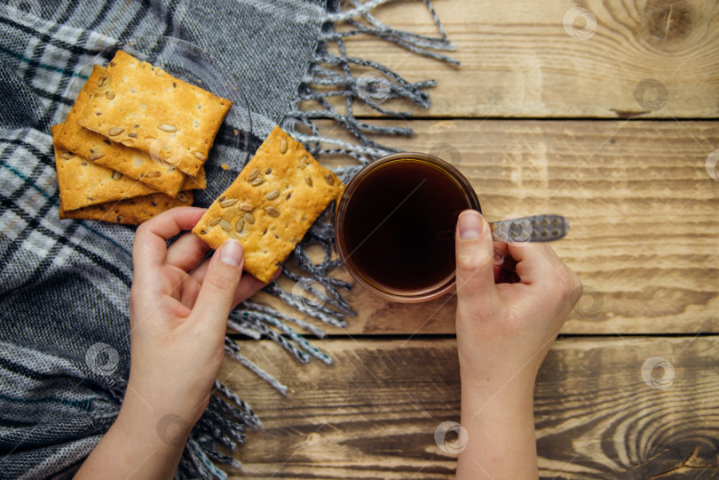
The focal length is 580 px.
What's the as-the-crow-flies distance from the glass cup located at 402,225 to the cracker held in hand located at 271,204 (inches)? Return JSON. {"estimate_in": 3.0}
Can the hand, opened 1.5 inches, get around the glass cup? Return JSON. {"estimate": false}
Is the stack of crackers located at 133,143's width bigger than 9.9 inches? Return JSON. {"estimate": false}
Edge to edge, how wide is the cup rim (inches)? Return JSON. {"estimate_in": 3.2}
would the cracker held in hand located at 271,204 be more than 5 inches across
Return JSON. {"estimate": false}
